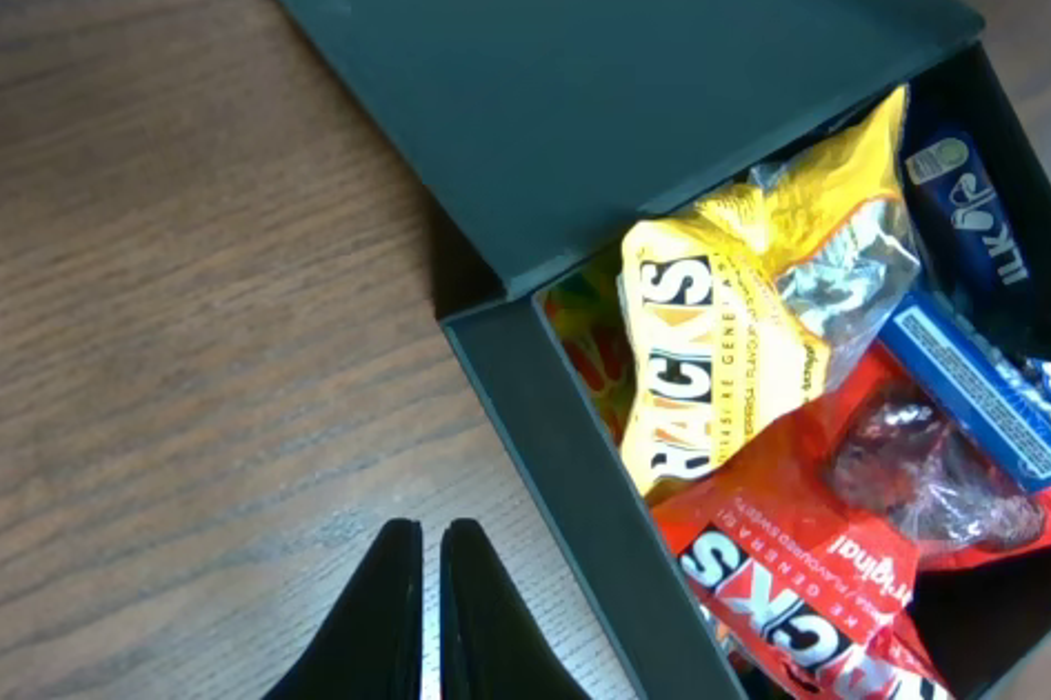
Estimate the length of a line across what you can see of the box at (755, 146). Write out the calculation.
True size ≈ 21.5 cm
Edge pixels: (442, 316), (981, 24)
Size in pixels = √((981 - 442)² + (316 - 24)²) = 613 px
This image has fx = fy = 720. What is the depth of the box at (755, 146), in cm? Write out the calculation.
Distance = focal length · true size / size in pixels = 720 · 21.5 / 613 = 25.3 cm
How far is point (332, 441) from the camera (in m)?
0.256
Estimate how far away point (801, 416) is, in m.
0.245
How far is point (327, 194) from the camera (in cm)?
26.5
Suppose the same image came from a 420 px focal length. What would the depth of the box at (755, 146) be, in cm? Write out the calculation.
Distance = focal length · true size / size in pixels = 420 · 21.5 / 613 = 14.7 cm
